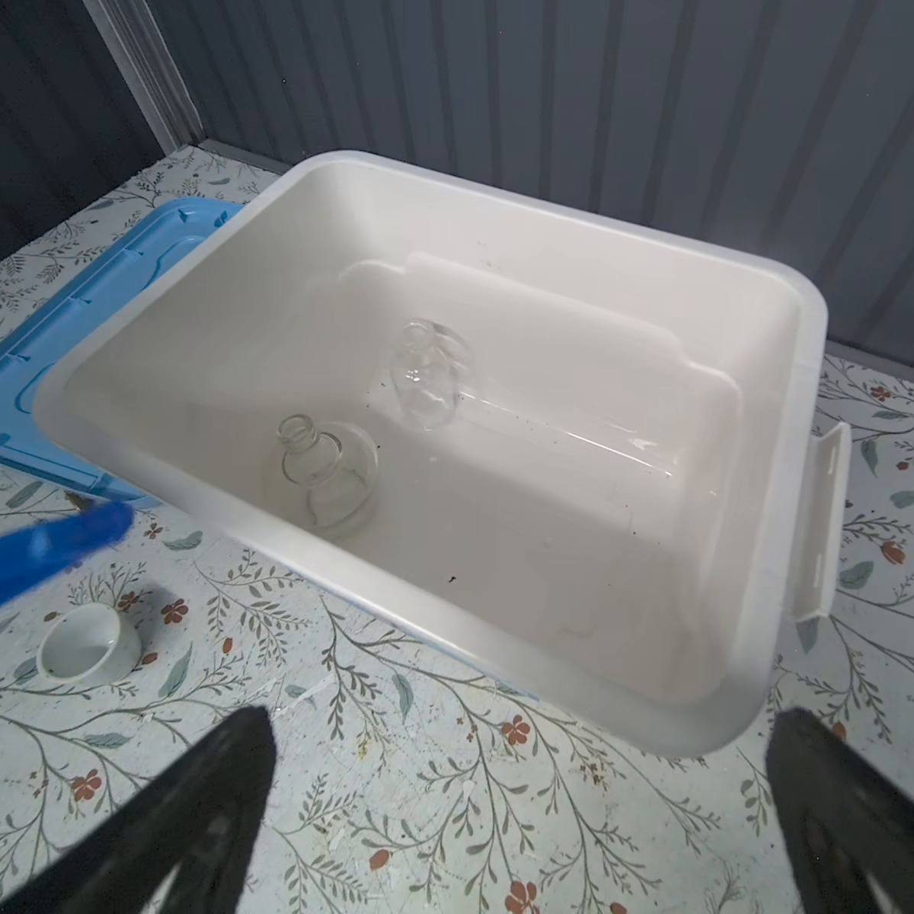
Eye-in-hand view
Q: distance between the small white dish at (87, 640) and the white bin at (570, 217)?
15.3 in.

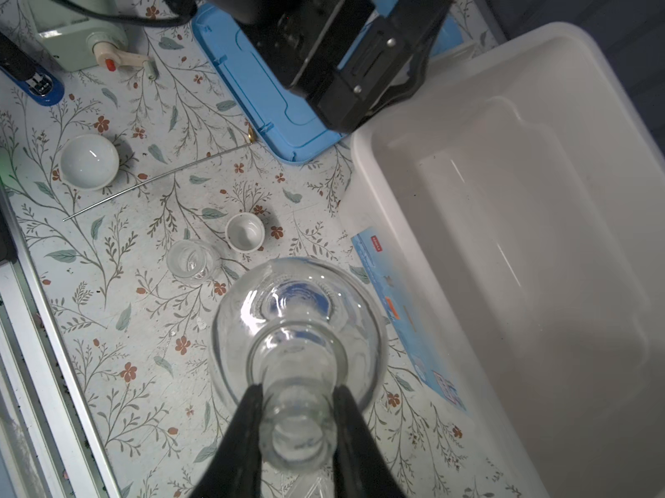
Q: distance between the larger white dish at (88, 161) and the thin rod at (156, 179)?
2.9 in.

